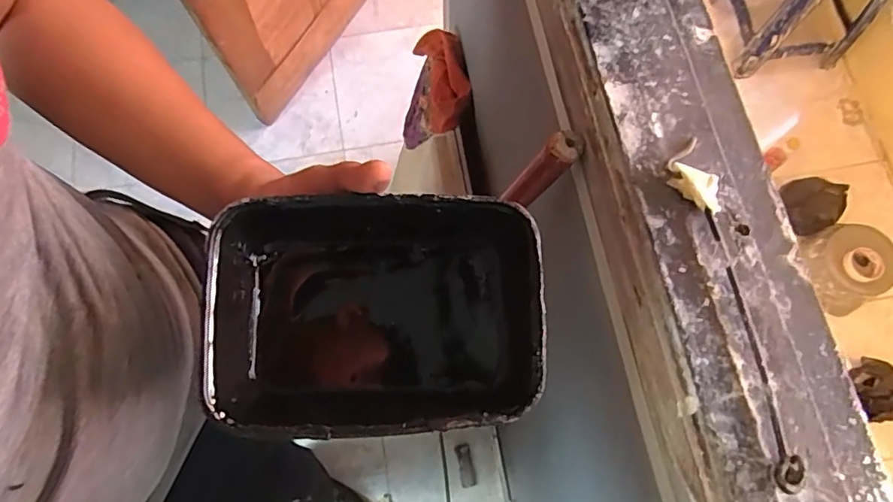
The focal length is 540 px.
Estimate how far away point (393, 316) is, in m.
0.260
